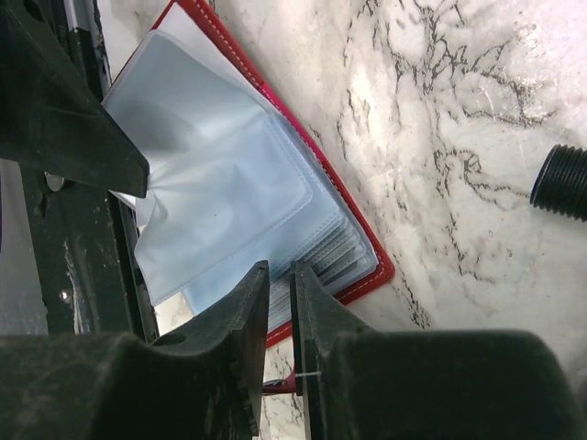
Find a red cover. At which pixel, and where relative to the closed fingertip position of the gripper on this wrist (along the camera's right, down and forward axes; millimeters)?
(383,268), offset (42, -1, -1)

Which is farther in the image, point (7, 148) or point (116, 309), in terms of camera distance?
point (116, 309)

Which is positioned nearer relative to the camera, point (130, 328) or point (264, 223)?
point (264, 223)

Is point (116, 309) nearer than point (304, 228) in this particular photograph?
No

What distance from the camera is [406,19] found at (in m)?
0.138

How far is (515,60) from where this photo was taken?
11.9cm

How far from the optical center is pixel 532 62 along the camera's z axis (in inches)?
4.60

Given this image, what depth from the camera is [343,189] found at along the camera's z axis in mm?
156

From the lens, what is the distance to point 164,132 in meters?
0.163

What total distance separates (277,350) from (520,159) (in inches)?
5.36

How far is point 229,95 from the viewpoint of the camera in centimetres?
15.4

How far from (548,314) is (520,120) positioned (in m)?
0.066

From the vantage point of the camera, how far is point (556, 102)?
0.114m

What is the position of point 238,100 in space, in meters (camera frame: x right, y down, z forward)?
(-0.025, -0.053, 0.155)

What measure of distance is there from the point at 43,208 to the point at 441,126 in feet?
1.061

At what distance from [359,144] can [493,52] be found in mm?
57

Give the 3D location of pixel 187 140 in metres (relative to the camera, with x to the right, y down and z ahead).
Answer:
(-0.050, -0.038, 0.165)

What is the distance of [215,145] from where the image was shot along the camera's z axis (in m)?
0.162
